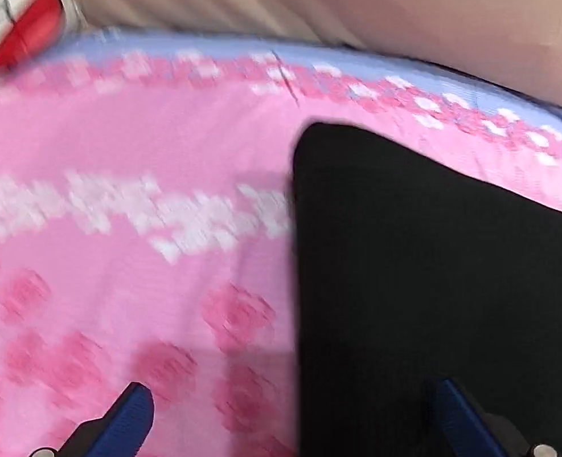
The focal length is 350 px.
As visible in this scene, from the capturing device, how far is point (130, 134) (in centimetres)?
29.9

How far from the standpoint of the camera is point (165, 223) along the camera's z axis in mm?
223

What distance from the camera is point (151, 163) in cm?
26.8

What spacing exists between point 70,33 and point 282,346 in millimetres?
674

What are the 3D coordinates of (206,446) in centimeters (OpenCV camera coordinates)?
(-3.4, 9.6, 13.2)

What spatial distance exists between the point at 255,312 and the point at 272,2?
0.468 metres

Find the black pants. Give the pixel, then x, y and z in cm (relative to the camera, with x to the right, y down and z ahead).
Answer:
(454, 320), at (8.3, 4.2, 14.9)

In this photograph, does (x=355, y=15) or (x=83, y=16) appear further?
(x=83, y=16)

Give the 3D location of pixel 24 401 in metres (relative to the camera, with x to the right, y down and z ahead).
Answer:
(-0.136, 0.083, 0.130)

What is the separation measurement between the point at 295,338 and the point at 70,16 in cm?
66.3

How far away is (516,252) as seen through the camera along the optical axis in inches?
6.92

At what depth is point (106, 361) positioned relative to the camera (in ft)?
0.505

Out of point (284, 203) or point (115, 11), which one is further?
point (115, 11)

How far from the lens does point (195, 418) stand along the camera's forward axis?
14.1cm

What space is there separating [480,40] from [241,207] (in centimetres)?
44.5

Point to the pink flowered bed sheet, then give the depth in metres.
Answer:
(66, 263), 0.193 metres

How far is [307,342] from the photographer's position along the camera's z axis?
0.150 meters

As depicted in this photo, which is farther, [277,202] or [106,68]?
[106,68]

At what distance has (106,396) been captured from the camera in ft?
0.464
